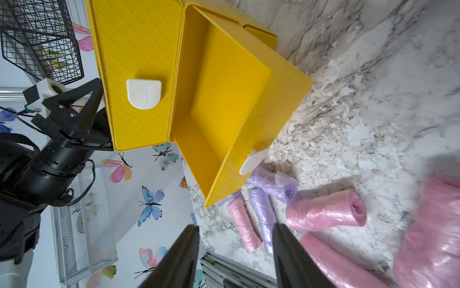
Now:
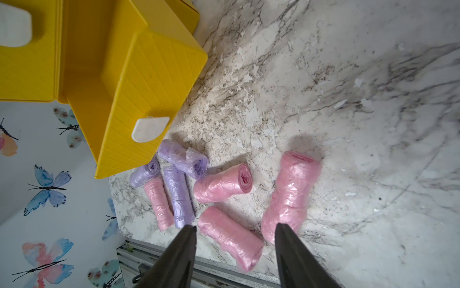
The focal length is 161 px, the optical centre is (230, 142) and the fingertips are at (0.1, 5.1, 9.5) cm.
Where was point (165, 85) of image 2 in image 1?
[271, 119]
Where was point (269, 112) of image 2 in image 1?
[386, 126]
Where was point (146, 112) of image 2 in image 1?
[251, 147]
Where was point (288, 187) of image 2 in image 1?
[448, 228]
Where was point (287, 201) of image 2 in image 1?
[445, 246]
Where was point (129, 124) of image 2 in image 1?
[237, 160]
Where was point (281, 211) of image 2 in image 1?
[435, 259]
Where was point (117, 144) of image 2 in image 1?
[225, 178]
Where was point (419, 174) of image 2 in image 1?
out of view
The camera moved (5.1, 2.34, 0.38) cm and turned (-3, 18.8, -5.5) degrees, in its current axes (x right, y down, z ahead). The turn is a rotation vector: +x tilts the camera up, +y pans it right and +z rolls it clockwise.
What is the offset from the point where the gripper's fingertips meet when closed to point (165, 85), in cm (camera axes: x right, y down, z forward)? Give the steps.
Match in image 1: (271, 119)
Lens distortion: small
Corrected for the turn = (271, 119) rotated by (3, -18.8, 5.5) degrees = (220, 113)
Disparity in x = 220 - 165 = 55 px
Pixels from centre = 220 - 230 = -10 px
Depth = (focal length * move right - pixels from centre * move ahead) / disparity = (161 * 5.1 - (-10) * 0.38) / 55 = (821.1 - (-3.8)) / 55 = 824.9 / 55 = 15.0 cm
Right of the camera: about -6.1 cm
Down from the camera: about -5.0 cm
Offset = (right, down, depth) - fingertips = (-6.1, -5.0, 15.0) - (0.1, 5.1, 9.5) = (-6.2, -10.1, 5.5) cm
Would closing now pinch that exact spot? no
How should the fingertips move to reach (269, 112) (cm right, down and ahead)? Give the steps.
Match in image 1: (386, 126)
Lens distortion: small
Corrected for the turn = (386, 126) rotated by (3, -18.8, 5.5) degrees = (307, 131)
Disparity in x = 307 - 269 = 38 px
Pixels from centre = 307 - 230 = 77 px
Depth = (focal length * move right - pixels from centre * move ahead) / disparity = (161 * 5.1 - 77 * 0.38) / 38 = (821.1 - 29.26) / 38 = 791.84 / 38 = 20.8 cm
Right of the camera: about 5.0 cm
Down from the camera: about -3.7 cm
Offset = (right, down, depth) - fingertips = (5.0, -3.7, 20.8) - (0.1, 5.1, 9.5) = (4.9, -8.8, 11.3) cm
Would closing now pinch that exact spot? no
